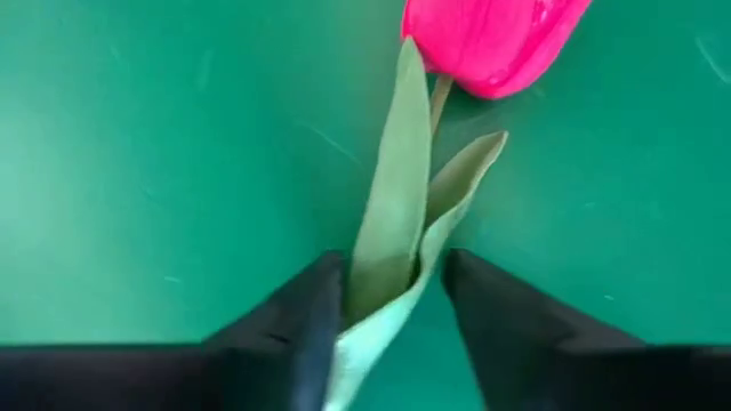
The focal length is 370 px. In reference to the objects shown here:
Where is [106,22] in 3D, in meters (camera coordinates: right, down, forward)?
(-0.085, -0.060, 0.122)

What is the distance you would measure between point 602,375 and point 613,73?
8.4cm

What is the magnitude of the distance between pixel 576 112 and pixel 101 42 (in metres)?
0.149

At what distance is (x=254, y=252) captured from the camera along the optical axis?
0.364 ft

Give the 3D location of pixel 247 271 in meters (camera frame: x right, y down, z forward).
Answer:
(-0.035, 0.020, 0.111)

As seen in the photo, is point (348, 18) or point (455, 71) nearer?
point (455, 71)

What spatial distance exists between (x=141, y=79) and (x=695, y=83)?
16.1 centimetres

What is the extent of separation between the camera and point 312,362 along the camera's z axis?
69 millimetres

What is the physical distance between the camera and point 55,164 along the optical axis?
0.396 ft

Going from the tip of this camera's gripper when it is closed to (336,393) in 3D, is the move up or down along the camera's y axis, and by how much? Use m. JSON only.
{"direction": "down", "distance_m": 0.032}

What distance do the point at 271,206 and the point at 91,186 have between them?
6.1 centimetres

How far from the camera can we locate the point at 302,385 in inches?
2.45

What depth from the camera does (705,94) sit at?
3.82 inches

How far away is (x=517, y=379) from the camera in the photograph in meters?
0.075

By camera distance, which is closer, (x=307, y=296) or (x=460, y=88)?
(x=307, y=296)

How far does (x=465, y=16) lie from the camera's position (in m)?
0.085

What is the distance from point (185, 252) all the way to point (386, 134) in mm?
71

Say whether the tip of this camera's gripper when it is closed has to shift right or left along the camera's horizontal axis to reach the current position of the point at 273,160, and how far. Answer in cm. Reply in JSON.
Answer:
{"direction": "left", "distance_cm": 3.8}

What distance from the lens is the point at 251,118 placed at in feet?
0.371

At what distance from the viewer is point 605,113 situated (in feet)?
0.326

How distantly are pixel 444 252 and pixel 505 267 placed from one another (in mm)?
17

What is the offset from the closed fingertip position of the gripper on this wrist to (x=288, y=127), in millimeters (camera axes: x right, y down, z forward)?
(-33, -41, 2)

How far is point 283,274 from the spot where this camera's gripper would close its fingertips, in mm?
34

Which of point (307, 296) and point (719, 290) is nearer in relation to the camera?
point (307, 296)

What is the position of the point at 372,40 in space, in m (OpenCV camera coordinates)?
(0.003, -0.048, 0.110)
